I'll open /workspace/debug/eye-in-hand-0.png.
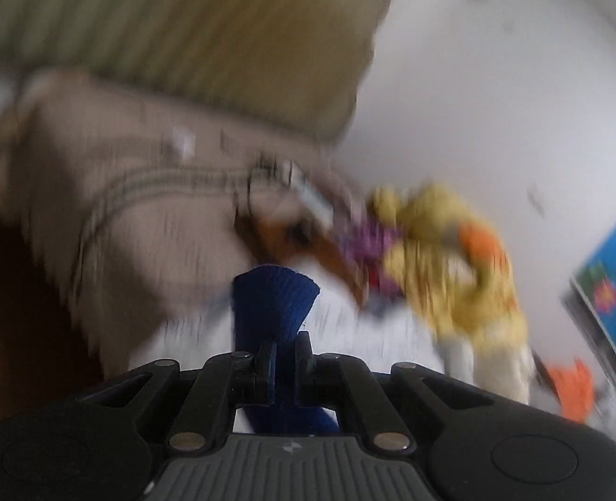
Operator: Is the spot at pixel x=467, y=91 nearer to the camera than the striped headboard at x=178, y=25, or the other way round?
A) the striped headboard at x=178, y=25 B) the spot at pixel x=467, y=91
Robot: A
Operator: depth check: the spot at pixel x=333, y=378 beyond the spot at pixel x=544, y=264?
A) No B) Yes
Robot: A
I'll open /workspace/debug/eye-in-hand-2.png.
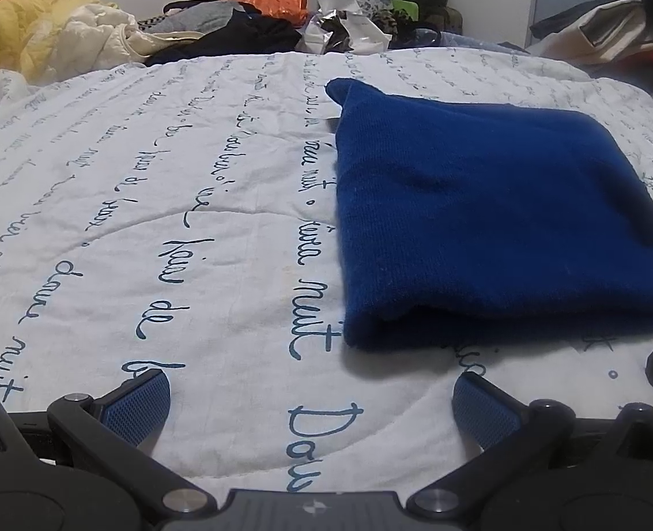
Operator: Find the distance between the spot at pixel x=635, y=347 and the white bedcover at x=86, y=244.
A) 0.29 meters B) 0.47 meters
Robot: A
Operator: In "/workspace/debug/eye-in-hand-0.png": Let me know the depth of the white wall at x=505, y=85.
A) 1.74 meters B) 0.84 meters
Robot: A
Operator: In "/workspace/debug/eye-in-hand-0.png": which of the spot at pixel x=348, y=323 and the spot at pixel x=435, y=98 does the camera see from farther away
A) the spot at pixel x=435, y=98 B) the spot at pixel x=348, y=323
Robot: A
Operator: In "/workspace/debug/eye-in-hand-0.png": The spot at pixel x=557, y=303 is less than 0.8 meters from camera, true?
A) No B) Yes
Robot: A
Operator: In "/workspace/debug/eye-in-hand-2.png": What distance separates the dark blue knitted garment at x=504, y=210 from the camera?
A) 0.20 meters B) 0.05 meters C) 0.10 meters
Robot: A
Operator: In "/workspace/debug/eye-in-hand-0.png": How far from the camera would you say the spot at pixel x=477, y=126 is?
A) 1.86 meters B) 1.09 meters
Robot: A
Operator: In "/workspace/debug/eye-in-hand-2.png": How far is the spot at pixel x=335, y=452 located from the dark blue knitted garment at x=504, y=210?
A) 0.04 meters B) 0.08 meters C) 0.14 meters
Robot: C
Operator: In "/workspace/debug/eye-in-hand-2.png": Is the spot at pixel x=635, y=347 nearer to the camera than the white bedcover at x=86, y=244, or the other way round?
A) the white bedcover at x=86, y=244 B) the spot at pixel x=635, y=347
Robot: B
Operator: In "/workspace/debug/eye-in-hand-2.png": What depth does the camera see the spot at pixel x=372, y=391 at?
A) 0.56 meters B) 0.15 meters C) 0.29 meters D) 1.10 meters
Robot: B
